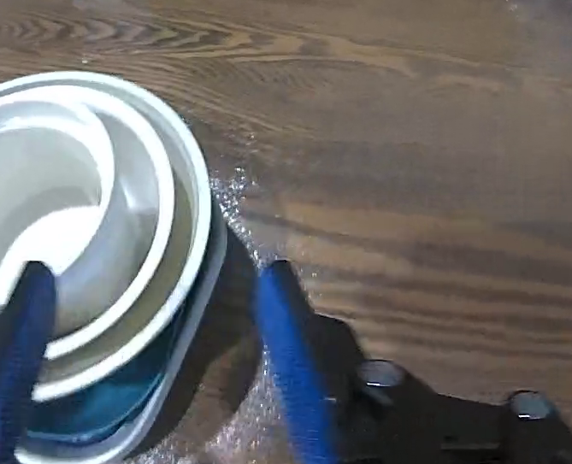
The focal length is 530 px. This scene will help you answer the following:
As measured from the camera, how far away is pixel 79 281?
0.503 feet

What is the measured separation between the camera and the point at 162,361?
184 mm

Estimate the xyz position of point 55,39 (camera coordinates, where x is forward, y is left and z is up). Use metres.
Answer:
(0.311, 0.152, 0.128)

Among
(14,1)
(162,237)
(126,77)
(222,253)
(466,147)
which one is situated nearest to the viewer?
(162,237)

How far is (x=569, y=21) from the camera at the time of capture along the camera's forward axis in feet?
1.043

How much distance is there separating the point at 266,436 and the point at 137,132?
0.428ft

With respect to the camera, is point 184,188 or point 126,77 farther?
point 126,77

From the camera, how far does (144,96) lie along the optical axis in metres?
0.194

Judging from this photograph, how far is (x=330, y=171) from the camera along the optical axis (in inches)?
10.38

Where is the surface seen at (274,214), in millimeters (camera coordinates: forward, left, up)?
(252, 5, 8)

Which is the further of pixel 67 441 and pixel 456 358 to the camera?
pixel 456 358

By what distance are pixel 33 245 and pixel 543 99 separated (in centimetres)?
28.6

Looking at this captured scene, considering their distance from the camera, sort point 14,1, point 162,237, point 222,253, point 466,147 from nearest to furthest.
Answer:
point 162,237 → point 222,253 → point 466,147 → point 14,1

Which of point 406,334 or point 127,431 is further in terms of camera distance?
point 406,334

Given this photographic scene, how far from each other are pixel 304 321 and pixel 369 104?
0.204m

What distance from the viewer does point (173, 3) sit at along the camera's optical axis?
324mm

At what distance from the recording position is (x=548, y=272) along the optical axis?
9.35 inches

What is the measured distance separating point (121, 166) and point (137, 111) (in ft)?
0.083

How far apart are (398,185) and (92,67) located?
0.642 feet

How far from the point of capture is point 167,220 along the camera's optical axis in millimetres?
170

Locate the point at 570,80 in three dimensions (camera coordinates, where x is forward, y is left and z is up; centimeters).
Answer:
(29.3, -18.7, 8.4)

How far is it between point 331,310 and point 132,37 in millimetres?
212

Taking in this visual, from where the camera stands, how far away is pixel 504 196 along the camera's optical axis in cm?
25.6
